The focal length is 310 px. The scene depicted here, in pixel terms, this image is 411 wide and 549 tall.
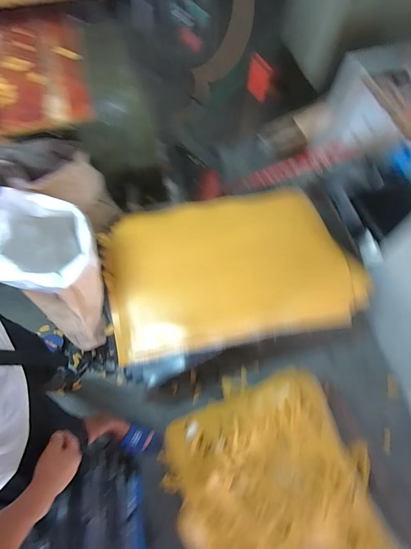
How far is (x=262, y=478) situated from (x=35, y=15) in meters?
1.746

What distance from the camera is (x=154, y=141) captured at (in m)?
1.621

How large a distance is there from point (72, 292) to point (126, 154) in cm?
85.0

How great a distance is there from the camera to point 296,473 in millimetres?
1043

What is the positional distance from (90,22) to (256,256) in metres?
1.036

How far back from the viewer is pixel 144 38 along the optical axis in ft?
3.800

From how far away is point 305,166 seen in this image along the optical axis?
1.450m

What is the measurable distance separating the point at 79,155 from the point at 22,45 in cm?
39.7

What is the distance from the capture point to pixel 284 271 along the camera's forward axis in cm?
125.0

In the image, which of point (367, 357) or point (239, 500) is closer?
point (239, 500)

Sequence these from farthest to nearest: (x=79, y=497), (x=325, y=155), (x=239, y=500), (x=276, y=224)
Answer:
(x=325, y=155) → (x=276, y=224) → (x=239, y=500) → (x=79, y=497)

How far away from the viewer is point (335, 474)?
1.083 metres

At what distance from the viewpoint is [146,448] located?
1223mm

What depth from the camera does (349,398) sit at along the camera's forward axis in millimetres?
1445

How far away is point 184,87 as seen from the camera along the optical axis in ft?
4.757

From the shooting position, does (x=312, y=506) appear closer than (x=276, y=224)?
Yes

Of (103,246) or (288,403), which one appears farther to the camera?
(103,246)

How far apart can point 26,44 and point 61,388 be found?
131.1 cm

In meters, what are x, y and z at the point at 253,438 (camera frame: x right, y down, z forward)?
(0.177, 0.603, 1.125)

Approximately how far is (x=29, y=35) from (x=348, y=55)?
3.874ft

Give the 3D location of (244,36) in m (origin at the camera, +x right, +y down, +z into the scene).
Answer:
(0.142, -0.859, 1.133)

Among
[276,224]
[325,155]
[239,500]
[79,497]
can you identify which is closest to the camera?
[79,497]

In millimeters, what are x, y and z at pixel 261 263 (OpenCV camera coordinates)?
(227, -43, 1263)
